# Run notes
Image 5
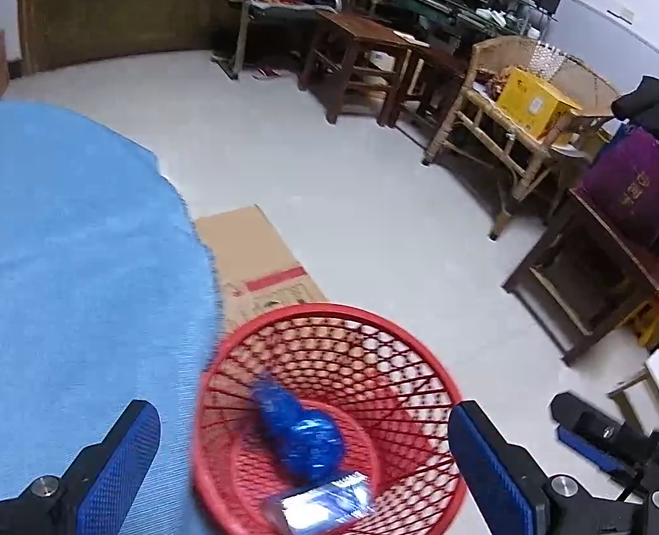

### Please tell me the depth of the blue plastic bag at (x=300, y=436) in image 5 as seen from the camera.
0.35m

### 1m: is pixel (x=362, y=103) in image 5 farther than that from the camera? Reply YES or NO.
YES

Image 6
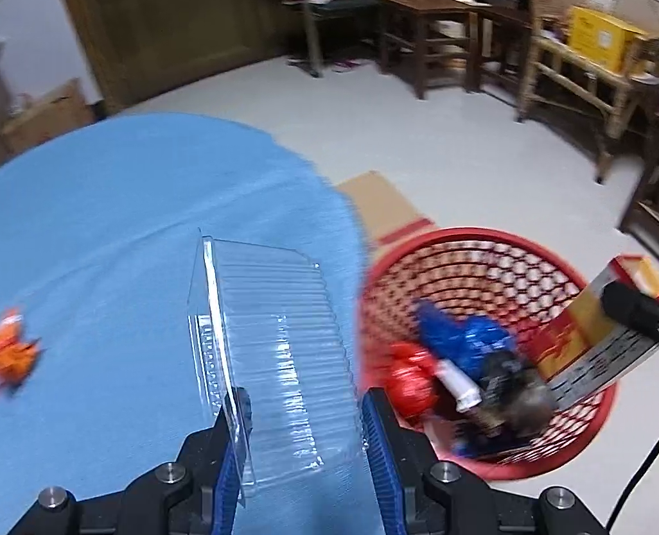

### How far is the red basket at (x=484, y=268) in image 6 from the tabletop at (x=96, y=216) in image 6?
0.43m

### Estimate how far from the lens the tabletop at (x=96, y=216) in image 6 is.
0.39m

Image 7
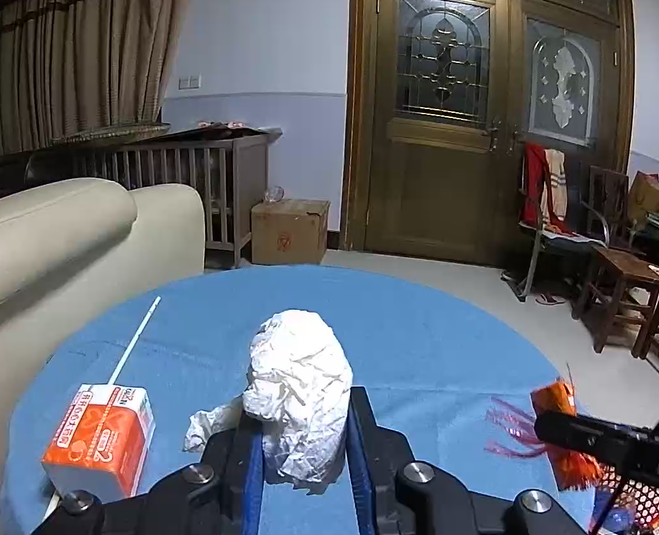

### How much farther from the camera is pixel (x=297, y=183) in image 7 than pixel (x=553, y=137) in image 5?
1.63m

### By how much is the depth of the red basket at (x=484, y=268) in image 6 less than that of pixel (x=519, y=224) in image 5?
1.32m

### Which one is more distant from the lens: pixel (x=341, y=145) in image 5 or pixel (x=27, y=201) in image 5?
pixel (x=341, y=145) in image 5

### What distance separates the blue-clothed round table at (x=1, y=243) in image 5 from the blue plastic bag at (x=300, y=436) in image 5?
0.34m

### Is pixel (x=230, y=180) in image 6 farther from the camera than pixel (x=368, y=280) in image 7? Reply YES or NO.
NO

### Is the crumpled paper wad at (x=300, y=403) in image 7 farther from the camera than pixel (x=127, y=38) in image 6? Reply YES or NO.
NO

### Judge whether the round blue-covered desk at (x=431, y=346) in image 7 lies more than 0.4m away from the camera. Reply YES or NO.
YES

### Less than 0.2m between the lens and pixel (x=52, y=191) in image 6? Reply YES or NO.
NO

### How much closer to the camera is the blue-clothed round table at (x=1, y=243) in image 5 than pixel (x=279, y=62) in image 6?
2.13m

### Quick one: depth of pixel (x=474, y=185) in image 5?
1.84m

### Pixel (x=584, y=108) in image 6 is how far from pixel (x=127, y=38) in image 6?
2.61m

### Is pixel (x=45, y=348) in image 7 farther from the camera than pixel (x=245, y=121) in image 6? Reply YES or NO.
NO

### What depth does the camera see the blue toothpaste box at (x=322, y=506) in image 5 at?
0.30m

